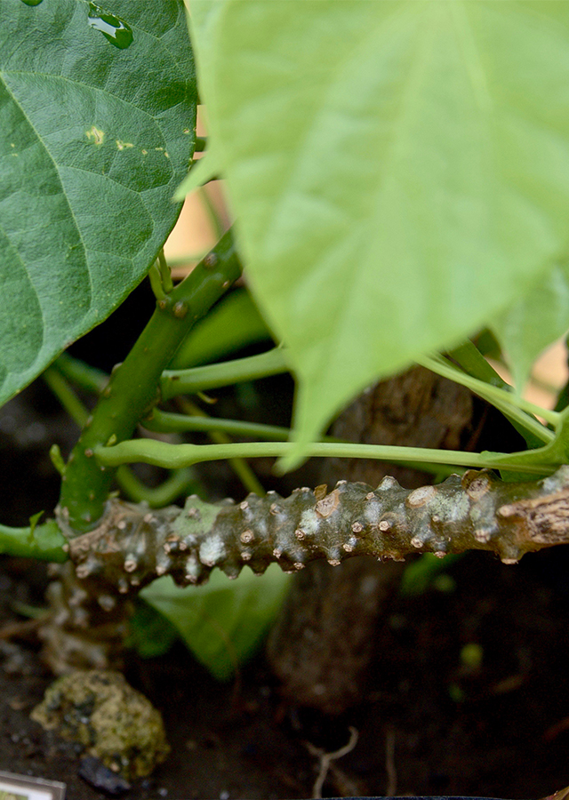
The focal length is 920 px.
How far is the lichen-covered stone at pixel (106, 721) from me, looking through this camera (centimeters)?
21.4 centimeters or so.
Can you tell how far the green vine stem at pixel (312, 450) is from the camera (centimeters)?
It's roughly 14.8 centimeters from the lens.
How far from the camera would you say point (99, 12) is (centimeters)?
Depth: 16.3 centimeters.
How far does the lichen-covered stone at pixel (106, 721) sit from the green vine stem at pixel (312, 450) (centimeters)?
~10.4 centimeters
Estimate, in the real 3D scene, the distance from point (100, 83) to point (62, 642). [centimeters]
About 13.6 centimeters, straight-line.
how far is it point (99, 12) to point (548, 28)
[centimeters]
I get 8.3 centimeters.
